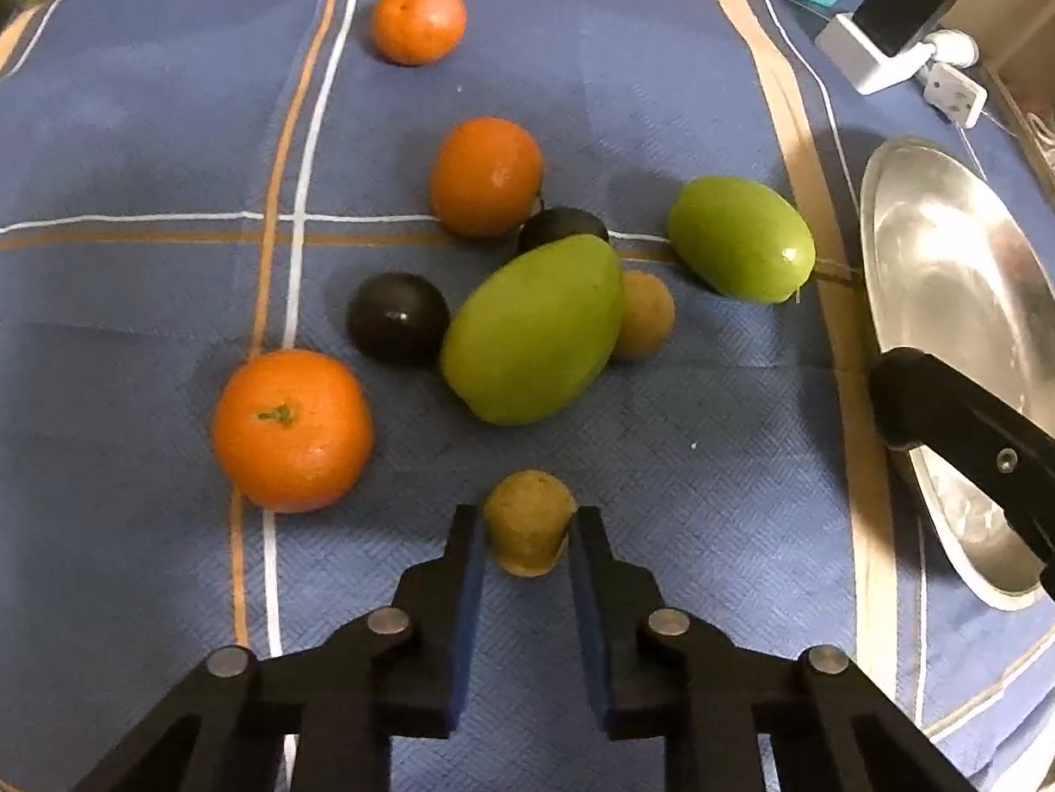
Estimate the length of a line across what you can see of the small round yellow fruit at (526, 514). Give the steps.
True span ≈ 2.7 cm
Edges: (507, 570), (542, 471)
Apparent span = √((542 − 507)² + (570 − 471)²) = 105 px
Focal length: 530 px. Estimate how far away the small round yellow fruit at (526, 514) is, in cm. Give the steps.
Distance = focal length × true span / apparent span = 530 × 2.7 / 105 = 13.6 cm
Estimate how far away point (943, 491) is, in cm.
17.5
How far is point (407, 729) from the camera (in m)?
0.065
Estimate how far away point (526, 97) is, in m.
0.179
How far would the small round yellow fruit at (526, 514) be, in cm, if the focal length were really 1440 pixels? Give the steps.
Distance = focal length × true span / apparent span = 1440 × 2.7 / 105 = 37.0 cm
